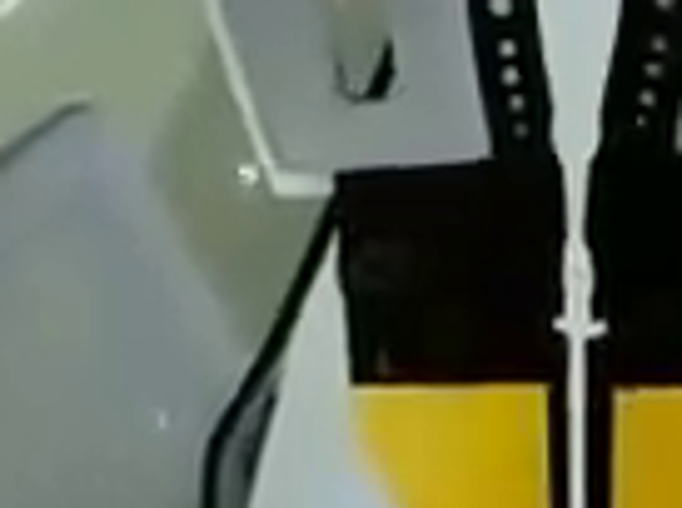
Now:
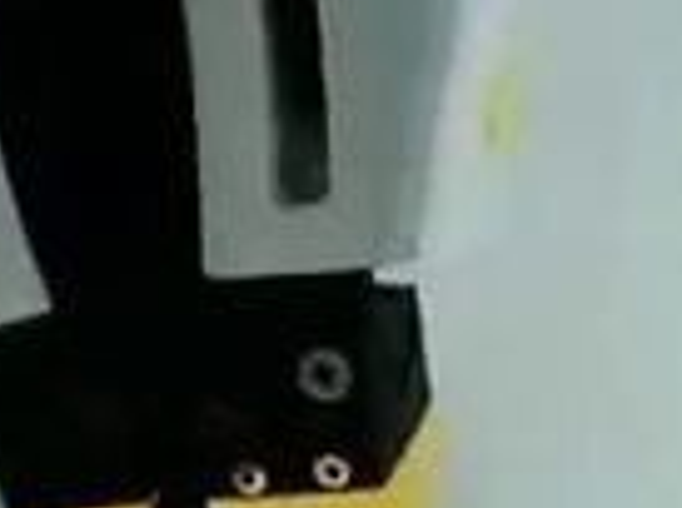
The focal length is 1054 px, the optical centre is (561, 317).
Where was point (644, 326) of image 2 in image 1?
out of view
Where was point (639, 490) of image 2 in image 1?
out of view
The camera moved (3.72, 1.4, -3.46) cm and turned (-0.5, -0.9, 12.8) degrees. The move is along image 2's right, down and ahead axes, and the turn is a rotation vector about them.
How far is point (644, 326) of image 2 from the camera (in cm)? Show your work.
Match in image 1: out of view, so can't triangulate
Depth ≈ 53.5 cm
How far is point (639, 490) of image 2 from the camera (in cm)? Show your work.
Match in image 1: out of view, so can't triangulate
Depth ≈ 47.4 cm
